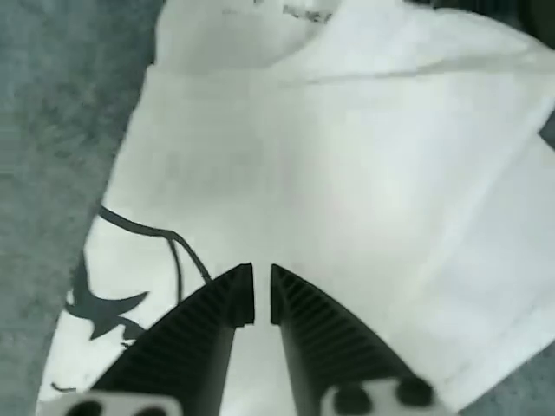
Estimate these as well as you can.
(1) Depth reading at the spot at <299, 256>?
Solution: I'd say 15.6cm.
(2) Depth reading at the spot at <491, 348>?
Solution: I'd say 15.6cm.
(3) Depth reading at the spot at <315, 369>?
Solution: I'd say 9.4cm.
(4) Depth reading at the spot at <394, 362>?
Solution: I'd say 9.4cm.
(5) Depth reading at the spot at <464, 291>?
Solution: I'd say 15.1cm.
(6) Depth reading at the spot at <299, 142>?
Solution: I'd say 14.8cm.
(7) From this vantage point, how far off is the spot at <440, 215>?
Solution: About 14.8cm.
